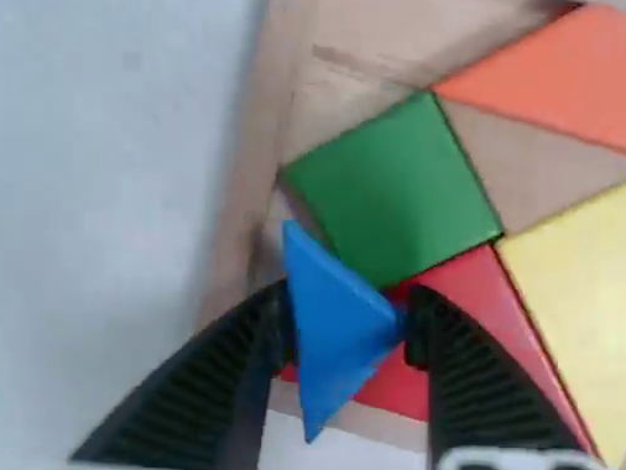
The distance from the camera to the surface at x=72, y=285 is 14.9 centimeters.
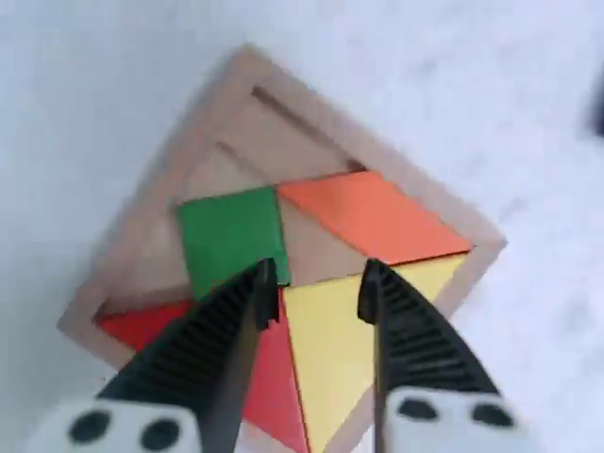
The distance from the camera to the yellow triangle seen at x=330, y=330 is 15.4 centimeters.
